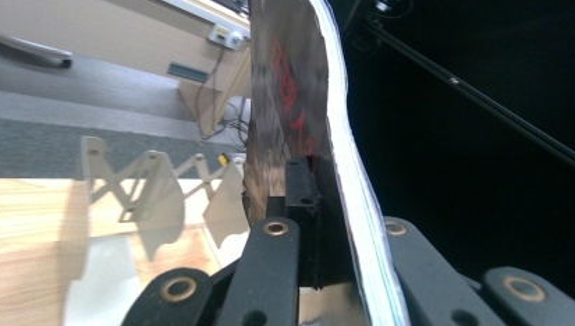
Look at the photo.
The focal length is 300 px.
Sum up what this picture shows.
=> A robotic or hand-held gripper is at a dark, glossy, sheet-like object with a pale edge, beside a pale zigzag rack on a light wooden surface.
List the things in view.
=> Gripper, dark glossy sheet-like object, pale zigzag rack, wooden surface, cables, outlet, carpeted floor
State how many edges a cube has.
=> A cube has 12 edges.
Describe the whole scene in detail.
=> A dark gripper with metal-ringed joints reaches up from the bottom of the view, with a tall, dark, glossy sheet-like object with a pale edge and red markings standing between its jaws. To the left, a pale zigzag-shaped rack or holder sits on a light wooden surface, with a grey carpeted floor, some cables and a wall outlet behind it. The right side of the view is mostly black.
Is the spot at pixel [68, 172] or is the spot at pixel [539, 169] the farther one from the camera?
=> The spot at pixel [68, 172].
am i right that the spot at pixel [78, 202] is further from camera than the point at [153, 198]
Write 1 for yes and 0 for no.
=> 0
